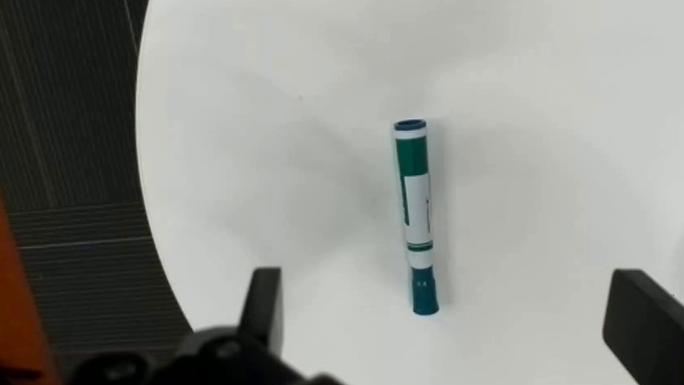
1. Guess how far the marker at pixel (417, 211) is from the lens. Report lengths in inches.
Depth: 14.6 inches.
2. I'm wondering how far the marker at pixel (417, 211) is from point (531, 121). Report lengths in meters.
Roughly 0.089 meters in a straight line.
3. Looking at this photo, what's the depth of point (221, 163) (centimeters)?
The depth is 39.7 centimeters.
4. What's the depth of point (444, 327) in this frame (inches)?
Roughly 16.6 inches.
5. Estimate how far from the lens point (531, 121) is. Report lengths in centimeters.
I'd estimate 37.3 centimeters.
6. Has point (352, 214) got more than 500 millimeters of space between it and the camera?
no
